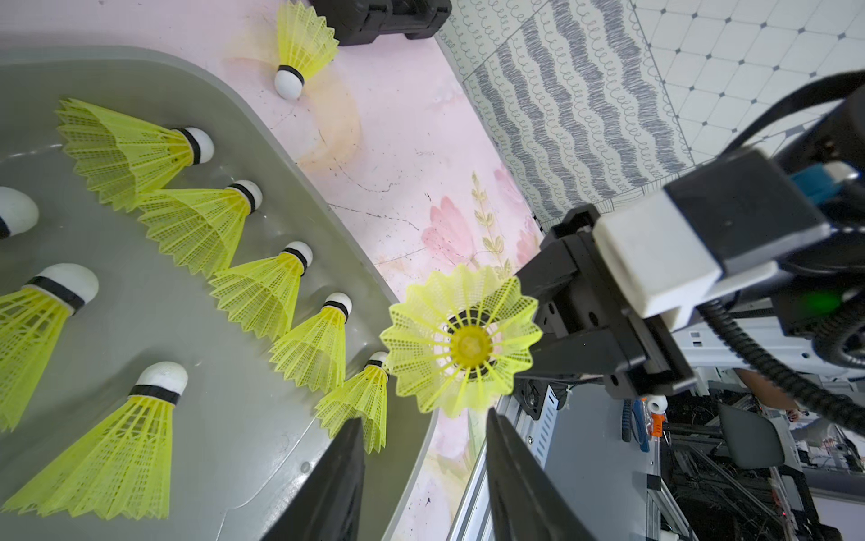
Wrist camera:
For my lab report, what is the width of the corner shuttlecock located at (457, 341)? Maybe 0.068 m.
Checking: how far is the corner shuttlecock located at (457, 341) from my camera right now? Its depth is about 0.145 m.
